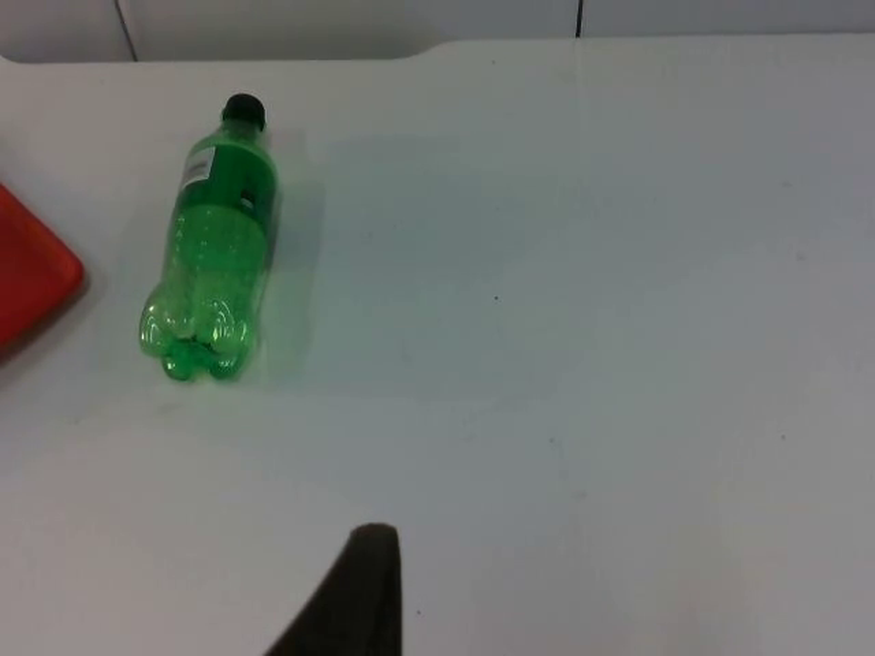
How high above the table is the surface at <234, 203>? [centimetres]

About 5.7 cm.

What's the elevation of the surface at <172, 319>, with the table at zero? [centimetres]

About 4.6 cm.

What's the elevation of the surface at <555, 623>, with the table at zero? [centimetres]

About 0.0 cm.

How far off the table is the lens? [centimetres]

About 38.8 cm.

